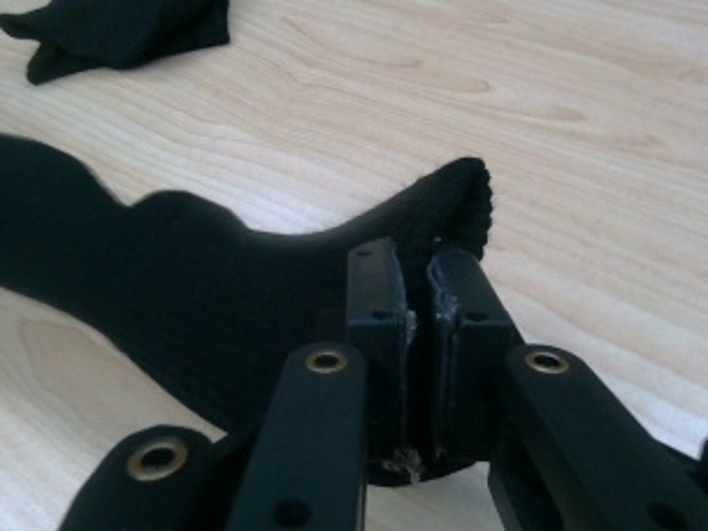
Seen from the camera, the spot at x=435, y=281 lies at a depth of 9 cm.
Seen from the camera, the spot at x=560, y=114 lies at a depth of 25 cm.
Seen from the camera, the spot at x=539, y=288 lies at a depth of 20 cm.
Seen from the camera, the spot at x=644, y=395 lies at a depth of 17 cm.
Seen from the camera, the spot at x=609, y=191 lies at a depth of 22 cm.
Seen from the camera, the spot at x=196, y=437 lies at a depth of 6 cm.
